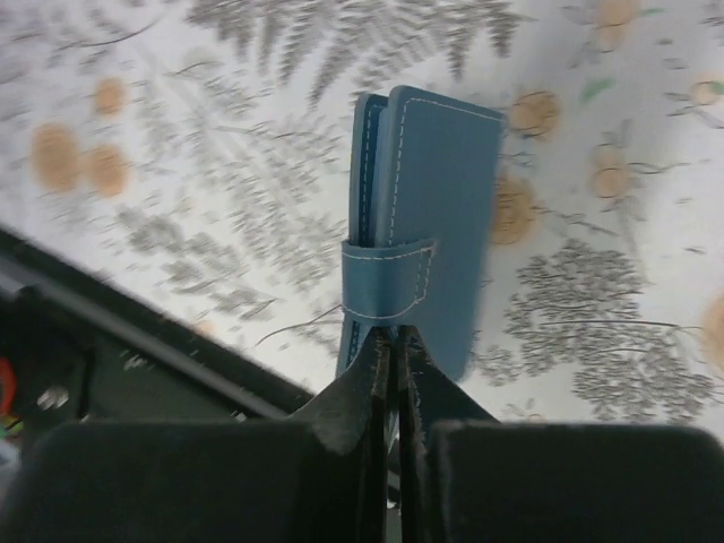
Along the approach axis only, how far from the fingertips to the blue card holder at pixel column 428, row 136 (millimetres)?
35 millimetres
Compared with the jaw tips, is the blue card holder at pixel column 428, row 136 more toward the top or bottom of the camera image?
top
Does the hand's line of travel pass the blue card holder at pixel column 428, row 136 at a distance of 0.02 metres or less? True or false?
false
